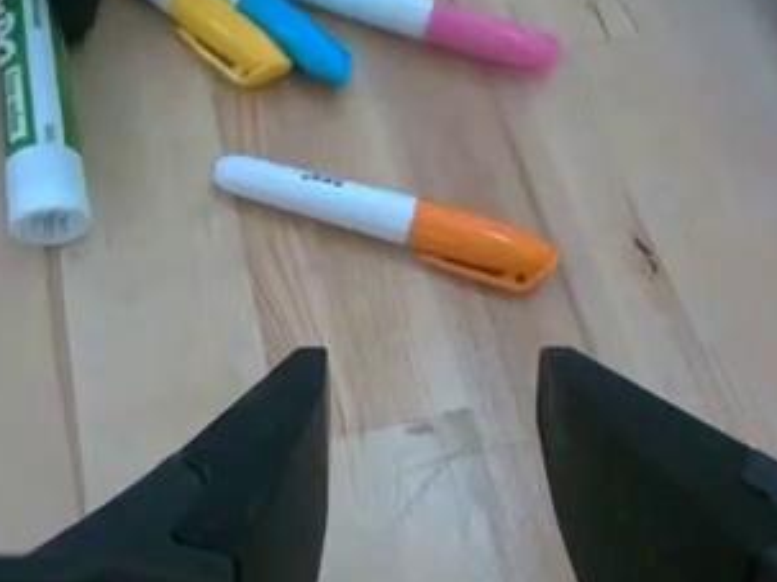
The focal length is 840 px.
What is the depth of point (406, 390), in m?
0.194
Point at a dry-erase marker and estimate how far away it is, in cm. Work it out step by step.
Pixel: (462, 242)
Edges: (219, 162), (550, 272)
Size in pixels = √((550 - 219)² + (272 - 162)²) = 349 px
Physical size ≈ 8.6 cm
Distance = focal length · physical size / size in pixels = 840 · 8.6 / 349 = 20.7 cm
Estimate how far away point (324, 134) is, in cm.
22.4
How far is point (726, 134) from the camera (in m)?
0.239
